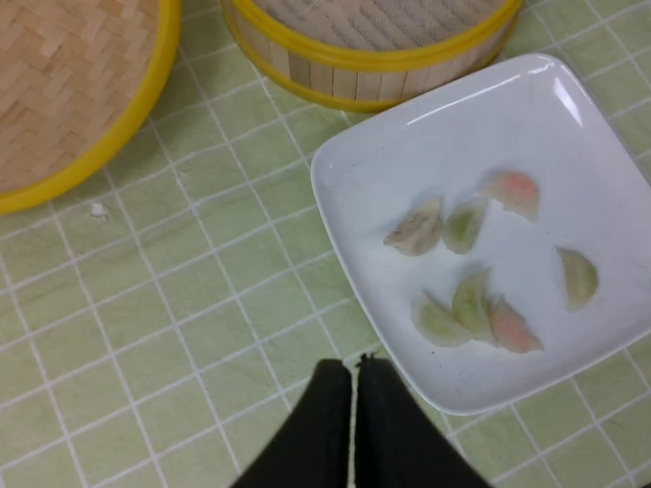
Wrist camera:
How much distance separates the camera from pixel (x=310, y=273), in inches? Tell me briefly.
The depth is 17.9 inches.
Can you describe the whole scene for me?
A white square plate holding several small dumplings sits on a light green surface with a white grid pattern. Round woven bamboo items with yellow rims are at the top and upper left. A dark gripper reaches in from the bottom edge.
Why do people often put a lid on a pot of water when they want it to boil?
A lid traps heat and steam, so the water boils sooner.
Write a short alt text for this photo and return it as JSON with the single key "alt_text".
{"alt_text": "Colourful dumplings on a white square plate beside woven bamboo items on a green checked cloth"}
What's the straight distance from pixel (x=452, y=276) over to the dumplings located at (x=471, y=306), in inches? Tell me briefly.
Roughly 1.0 inches.
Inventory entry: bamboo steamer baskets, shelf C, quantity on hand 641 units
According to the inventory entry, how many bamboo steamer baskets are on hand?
There are 641 units on hand.
From the camera, how far is the glossy white square plate located at (x=638, y=231), in inches? Tell me briefly.
It's about 18.1 inches away.
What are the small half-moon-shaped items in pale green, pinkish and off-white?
They look like dumplings.
